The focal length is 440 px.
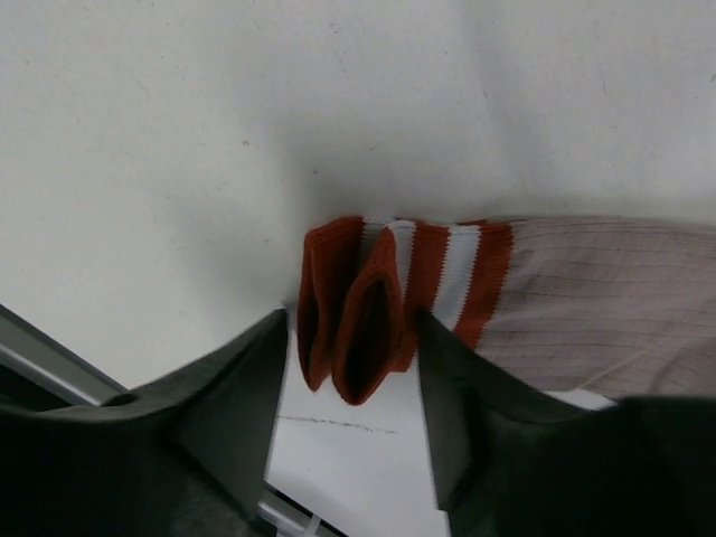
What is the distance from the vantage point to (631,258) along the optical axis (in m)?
0.14

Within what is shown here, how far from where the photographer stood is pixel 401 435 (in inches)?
8.33

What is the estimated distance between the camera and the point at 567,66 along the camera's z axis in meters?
0.10

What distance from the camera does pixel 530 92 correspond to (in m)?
0.11

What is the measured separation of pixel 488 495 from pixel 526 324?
0.320ft

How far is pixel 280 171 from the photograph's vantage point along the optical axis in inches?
4.72

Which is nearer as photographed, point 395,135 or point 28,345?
point 395,135

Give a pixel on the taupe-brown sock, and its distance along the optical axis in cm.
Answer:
(604, 302), 14.8 cm

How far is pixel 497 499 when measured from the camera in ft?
0.20

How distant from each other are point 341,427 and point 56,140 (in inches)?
6.27

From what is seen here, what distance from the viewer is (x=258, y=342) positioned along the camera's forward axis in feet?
0.37

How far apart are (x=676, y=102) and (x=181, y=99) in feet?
0.40

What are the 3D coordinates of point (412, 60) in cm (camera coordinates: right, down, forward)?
(1.1, -4.8, 10.2)

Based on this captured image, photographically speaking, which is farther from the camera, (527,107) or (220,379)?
(527,107)

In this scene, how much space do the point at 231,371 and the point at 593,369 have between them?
140 mm

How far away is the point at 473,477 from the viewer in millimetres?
66

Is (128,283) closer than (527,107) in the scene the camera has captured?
No

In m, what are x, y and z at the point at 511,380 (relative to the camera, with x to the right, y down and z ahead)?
(0.029, 0.023, 0.089)
